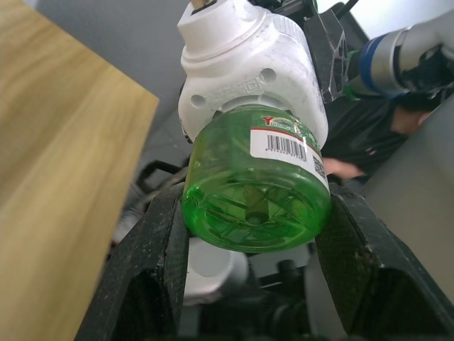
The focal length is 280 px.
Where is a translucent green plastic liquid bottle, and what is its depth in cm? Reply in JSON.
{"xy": [256, 195], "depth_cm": 7.2}
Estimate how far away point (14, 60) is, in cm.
35.2
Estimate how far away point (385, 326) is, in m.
0.062
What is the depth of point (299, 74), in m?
0.089
